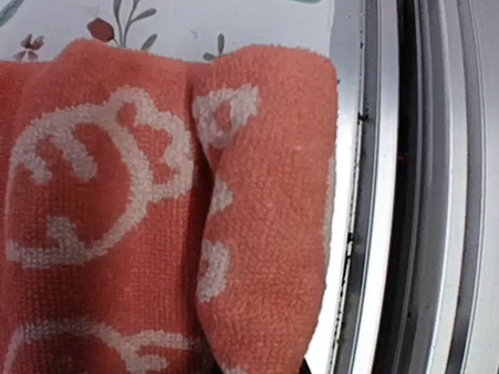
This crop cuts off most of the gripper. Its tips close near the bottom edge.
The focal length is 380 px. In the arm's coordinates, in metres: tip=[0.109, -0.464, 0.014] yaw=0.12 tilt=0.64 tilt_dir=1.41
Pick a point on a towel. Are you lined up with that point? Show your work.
Towel: at (121, 208)
Spot straight below the gripper: (260, 365)
Offset right in the picture ≈ -0.035 m
Offset up in the picture ≈ 0.043 m
Picture right, in the arm's axes = (cos(yaw), sin(yaw)) = (cos(0.12), sin(0.12)) = (0.993, 0.120)
Picture up, in the arm's axes = (-sin(yaw), cos(yaw)) = (-0.120, 0.993)
Move = offset right × picture right + offset up × picture up = -0.035 × (0.993, 0.120) + 0.043 × (-0.120, 0.993) = (-0.040, 0.038) m
New position = tip + move = (0.109, -0.464) + (-0.040, 0.038) = (0.069, -0.426) m
Length of the move = √((-0.040)² + 0.038²) = 0.055 m
Lined up (within 0.02 m)? 0.055 ≥ 0.02, so no
